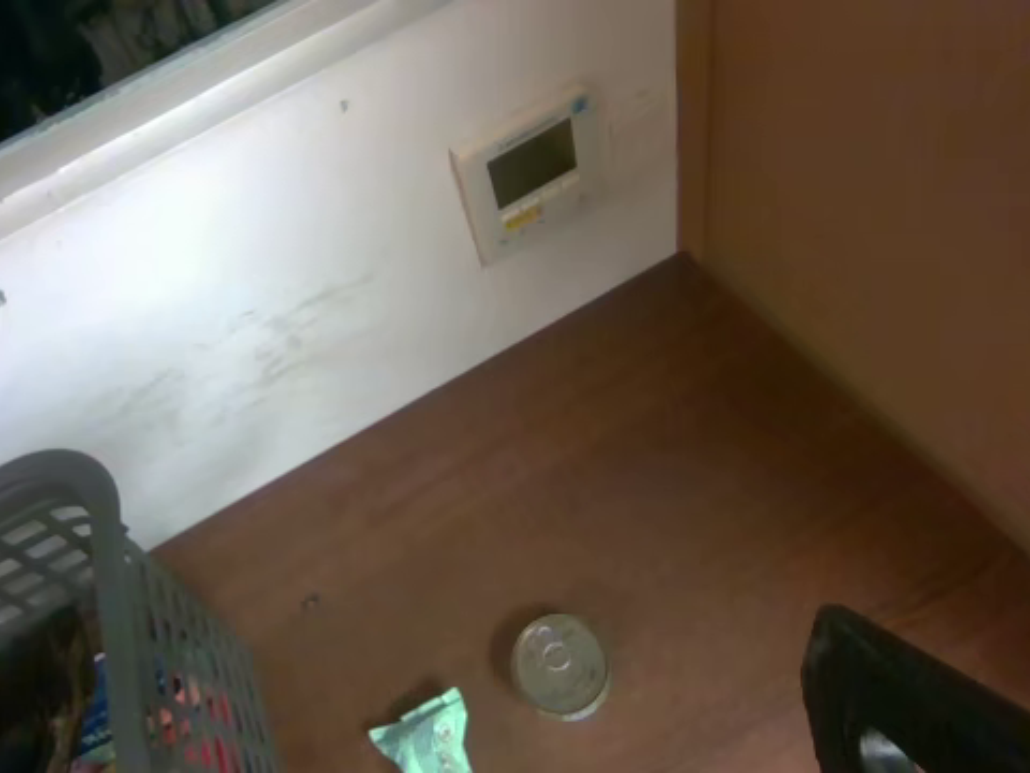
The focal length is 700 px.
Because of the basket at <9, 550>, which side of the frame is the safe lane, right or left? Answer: right
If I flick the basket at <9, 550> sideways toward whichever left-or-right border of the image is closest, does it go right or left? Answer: left
